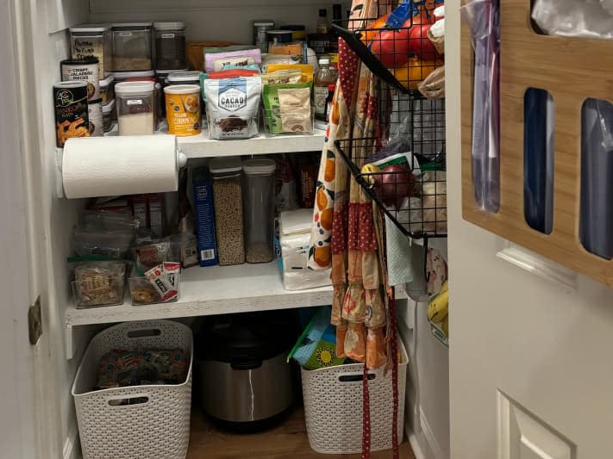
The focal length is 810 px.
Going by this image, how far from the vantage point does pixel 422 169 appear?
5.03ft

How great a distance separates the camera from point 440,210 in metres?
1.49

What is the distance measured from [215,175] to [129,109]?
34cm

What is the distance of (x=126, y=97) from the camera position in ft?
7.05

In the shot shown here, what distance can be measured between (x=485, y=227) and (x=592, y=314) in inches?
4.7

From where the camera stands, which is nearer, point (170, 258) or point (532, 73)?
point (532, 73)

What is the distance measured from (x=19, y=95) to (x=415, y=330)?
4.60ft

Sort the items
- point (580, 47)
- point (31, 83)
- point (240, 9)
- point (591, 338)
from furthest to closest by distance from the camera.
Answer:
point (240, 9)
point (31, 83)
point (591, 338)
point (580, 47)

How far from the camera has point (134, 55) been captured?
92.0 inches

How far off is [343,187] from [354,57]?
10.4 inches

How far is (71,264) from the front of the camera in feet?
7.15

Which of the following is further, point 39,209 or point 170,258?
point 170,258

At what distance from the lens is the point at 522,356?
0.82 metres

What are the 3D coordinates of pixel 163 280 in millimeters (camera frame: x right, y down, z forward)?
(-377, 134, 2138)

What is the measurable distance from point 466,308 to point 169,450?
146 centimetres

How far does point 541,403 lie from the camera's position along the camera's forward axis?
80 cm

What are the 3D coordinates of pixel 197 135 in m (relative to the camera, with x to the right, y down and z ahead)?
(-0.30, -0.26, 2.21)

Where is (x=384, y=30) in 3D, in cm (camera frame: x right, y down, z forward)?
(14, -35, 141)

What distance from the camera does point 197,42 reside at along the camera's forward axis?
2499 millimetres

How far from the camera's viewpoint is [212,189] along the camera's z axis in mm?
2419

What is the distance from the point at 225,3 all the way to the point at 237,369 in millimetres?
1129

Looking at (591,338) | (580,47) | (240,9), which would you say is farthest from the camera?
(240,9)

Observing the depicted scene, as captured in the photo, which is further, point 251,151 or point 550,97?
point 251,151
